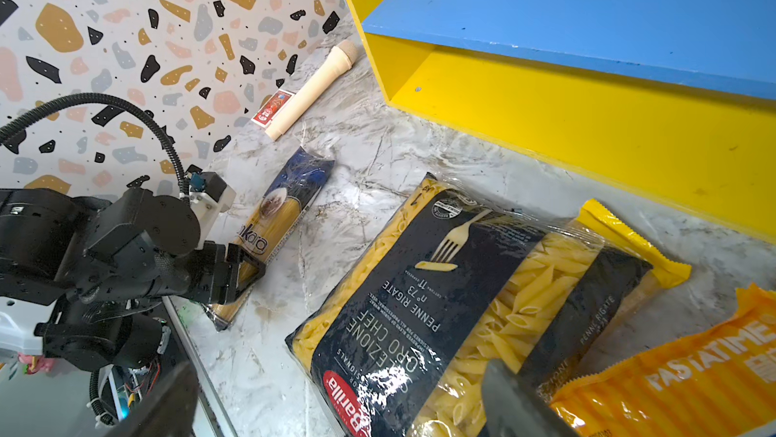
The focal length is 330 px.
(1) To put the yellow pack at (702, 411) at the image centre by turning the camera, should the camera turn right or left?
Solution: right
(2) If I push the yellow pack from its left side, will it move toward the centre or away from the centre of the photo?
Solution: away from the centre
